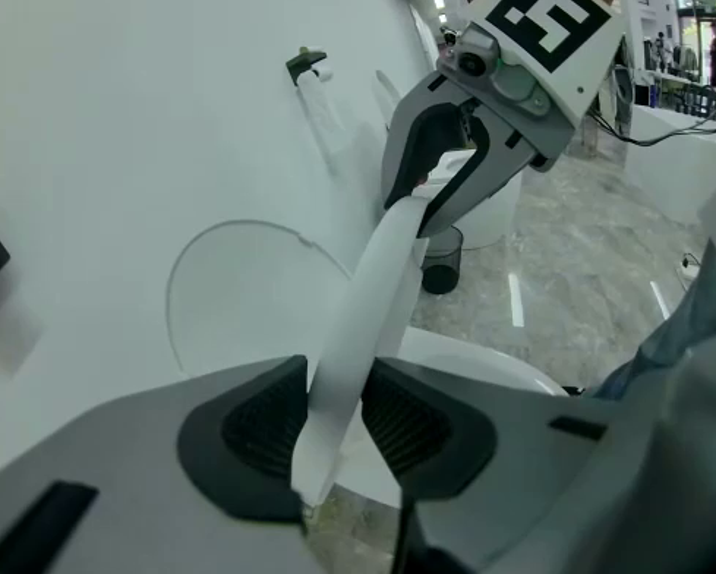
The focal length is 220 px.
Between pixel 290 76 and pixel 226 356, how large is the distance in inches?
36.16

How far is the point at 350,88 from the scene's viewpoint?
90.5cm

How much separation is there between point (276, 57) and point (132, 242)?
76.5 centimetres

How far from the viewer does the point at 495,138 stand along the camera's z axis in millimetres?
112

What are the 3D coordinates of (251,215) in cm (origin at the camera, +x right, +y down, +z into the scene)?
(-30.4, -19.9, 55.7)

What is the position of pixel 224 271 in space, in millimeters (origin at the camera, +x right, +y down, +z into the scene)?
(-169, -16, 248)

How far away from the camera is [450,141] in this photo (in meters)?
0.164

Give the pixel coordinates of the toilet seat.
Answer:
(360, 314)

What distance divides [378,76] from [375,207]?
708mm

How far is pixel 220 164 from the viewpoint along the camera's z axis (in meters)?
0.441

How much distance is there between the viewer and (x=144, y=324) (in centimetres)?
34.9

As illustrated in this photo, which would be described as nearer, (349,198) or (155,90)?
(155,90)

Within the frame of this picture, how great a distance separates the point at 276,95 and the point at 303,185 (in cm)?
33.5

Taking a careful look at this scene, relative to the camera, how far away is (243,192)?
1.710 ft

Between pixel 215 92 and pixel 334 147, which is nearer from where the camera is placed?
pixel 215 92

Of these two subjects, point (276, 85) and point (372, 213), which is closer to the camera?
point (276, 85)

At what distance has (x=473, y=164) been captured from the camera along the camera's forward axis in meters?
0.127

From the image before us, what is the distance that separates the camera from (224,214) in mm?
484
